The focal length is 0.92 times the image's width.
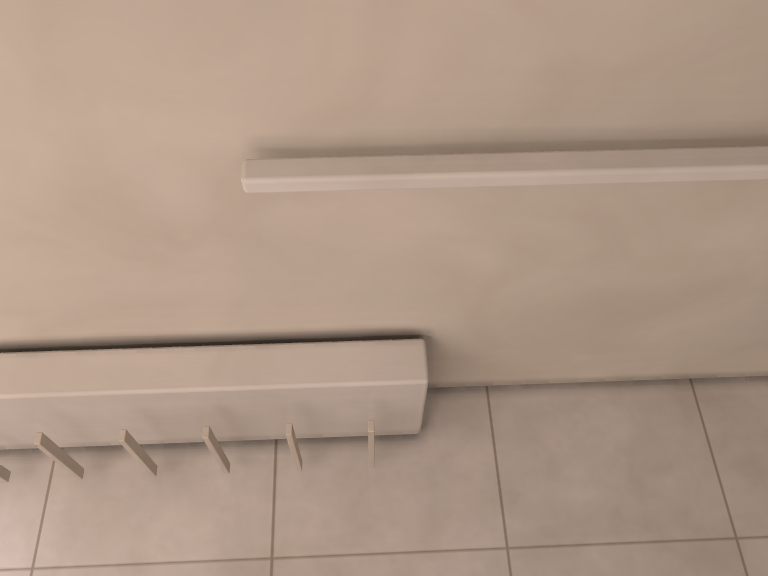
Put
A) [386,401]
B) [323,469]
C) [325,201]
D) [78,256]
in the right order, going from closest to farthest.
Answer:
[325,201]
[78,256]
[386,401]
[323,469]

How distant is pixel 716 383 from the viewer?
2.07m

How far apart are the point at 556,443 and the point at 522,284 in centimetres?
61.2

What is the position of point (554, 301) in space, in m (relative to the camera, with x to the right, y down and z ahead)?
(0.396, 0.031, 1.653)

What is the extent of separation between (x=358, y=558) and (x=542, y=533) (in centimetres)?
48.0

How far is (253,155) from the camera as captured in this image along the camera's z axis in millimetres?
1186

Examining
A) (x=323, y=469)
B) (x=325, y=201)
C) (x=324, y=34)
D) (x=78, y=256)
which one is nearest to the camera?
(x=324, y=34)

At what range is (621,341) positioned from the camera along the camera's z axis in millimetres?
1850

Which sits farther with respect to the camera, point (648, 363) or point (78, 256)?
point (648, 363)

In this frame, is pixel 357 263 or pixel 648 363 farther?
pixel 648 363

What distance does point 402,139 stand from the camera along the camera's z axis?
1169 mm

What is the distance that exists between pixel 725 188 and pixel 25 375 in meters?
1.56

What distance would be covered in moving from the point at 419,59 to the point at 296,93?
192 millimetres

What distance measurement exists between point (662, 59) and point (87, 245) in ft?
3.52

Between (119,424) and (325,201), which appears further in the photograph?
(119,424)

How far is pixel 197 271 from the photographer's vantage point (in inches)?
58.23

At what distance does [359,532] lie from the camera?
1.84 meters

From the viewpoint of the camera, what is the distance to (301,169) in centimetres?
110.9

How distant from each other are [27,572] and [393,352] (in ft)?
3.52

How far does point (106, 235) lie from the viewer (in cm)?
135.8

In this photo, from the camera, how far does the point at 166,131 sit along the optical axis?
1130 mm

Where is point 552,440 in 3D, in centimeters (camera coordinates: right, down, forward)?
(46.8, 42.4, 197.7)

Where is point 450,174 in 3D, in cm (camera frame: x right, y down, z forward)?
(10.4, -17.7, 111.0)
